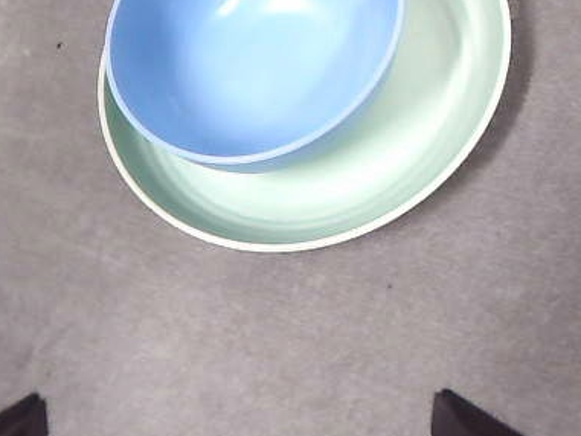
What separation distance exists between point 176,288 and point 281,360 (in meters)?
0.065

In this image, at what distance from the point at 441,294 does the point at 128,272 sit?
0.508 ft

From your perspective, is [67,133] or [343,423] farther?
[67,133]

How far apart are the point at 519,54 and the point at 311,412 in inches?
7.75

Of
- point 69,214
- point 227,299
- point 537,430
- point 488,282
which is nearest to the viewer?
point 537,430

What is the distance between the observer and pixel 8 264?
0.363m

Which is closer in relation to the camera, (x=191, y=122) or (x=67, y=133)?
(x=191, y=122)

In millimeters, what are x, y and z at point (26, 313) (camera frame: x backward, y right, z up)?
(-351, -138, -50)

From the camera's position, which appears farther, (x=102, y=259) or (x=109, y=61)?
(x=102, y=259)

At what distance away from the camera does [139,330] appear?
0.335 m

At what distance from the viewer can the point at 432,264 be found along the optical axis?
1.041 feet

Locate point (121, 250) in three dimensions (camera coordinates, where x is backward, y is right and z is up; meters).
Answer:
(-0.353, -0.088, -0.017)

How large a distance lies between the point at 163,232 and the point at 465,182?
5.92 inches

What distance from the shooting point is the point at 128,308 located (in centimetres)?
34.1

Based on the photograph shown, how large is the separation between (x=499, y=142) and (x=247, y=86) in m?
0.132

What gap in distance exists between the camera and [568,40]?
0.342 m

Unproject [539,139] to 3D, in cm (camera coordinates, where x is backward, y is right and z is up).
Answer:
(-32.7, 11.3, 3.6)

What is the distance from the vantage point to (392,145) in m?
0.339

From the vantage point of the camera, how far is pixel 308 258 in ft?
1.085

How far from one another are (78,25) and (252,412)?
25.1cm

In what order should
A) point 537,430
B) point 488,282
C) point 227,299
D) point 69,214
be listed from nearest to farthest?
point 537,430
point 488,282
point 227,299
point 69,214

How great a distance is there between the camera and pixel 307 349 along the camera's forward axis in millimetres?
315

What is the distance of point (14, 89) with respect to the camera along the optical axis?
401mm
